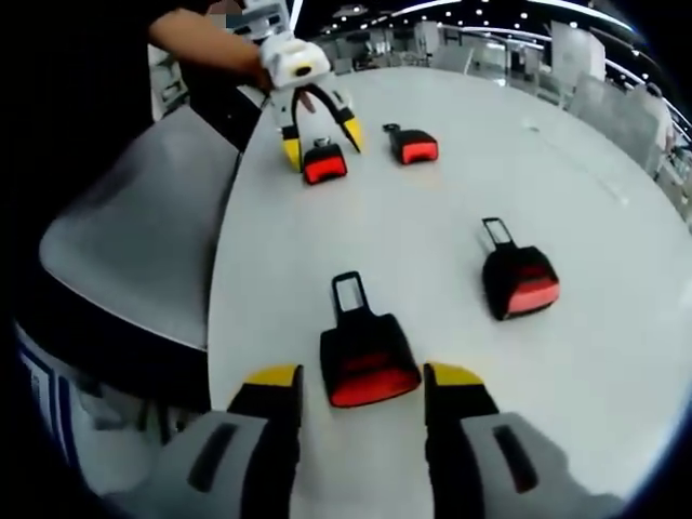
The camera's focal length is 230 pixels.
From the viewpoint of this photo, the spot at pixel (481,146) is 27 centimeters away.
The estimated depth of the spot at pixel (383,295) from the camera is 16 centimeters.
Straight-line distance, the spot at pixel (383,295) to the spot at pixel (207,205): 29 centimeters.
